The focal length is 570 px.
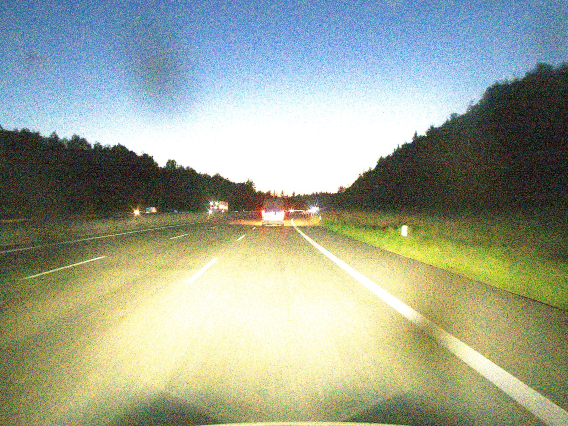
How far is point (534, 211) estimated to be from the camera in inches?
843

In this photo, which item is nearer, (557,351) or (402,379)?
(402,379)

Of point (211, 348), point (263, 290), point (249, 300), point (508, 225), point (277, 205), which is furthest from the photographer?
point (277, 205)

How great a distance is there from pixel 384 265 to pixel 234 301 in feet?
26.9

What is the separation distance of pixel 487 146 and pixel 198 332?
3965 cm

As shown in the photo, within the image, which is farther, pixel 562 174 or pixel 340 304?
pixel 562 174

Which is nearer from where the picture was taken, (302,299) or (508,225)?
(302,299)

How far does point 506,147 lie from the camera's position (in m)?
39.6

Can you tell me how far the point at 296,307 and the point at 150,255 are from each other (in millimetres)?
11062

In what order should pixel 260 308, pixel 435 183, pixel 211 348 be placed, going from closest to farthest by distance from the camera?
pixel 211 348, pixel 260 308, pixel 435 183

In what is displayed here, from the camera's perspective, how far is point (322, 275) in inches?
550

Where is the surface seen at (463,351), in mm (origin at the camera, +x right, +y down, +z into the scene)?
(2004, 1473, 6405)

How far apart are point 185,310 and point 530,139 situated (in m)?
32.2

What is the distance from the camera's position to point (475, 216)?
2626 centimetres

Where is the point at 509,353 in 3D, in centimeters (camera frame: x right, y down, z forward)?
(249, 148, 637)

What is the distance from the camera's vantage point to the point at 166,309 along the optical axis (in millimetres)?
8834

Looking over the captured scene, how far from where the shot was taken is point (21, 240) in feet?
76.7

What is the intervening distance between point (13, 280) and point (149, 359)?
738cm

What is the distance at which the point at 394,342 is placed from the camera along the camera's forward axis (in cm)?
686

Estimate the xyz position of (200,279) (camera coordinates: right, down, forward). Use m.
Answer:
(-1.89, 1.42, 12.86)

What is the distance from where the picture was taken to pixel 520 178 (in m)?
27.0

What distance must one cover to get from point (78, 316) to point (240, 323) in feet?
7.88

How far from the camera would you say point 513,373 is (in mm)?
5580
